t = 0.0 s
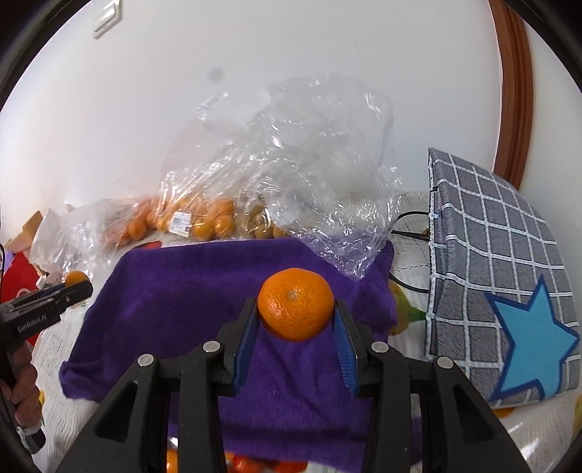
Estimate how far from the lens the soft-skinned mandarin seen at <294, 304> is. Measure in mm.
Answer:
104 mm
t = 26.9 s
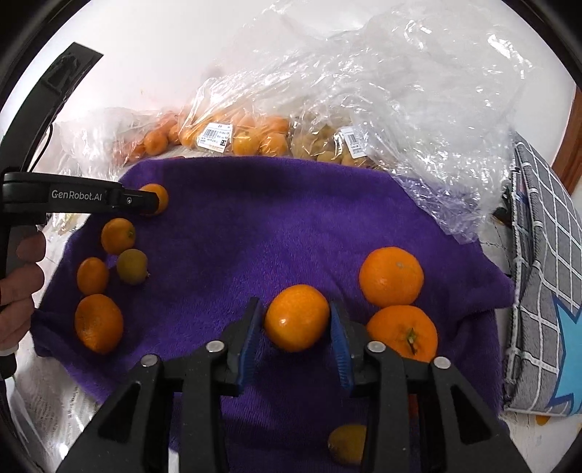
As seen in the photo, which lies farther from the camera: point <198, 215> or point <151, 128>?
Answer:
point <151, 128>
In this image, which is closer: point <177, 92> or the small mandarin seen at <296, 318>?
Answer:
the small mandarin seen at <296, 318>
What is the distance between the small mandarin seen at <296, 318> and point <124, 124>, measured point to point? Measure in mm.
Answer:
363 mm
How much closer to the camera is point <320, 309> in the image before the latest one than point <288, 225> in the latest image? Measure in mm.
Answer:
70 mm
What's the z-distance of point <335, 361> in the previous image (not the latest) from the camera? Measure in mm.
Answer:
167 mm
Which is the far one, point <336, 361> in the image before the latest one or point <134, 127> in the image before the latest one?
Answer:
point <134, 127> in the image before the latest one
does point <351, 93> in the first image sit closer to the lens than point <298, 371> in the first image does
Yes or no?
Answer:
yes
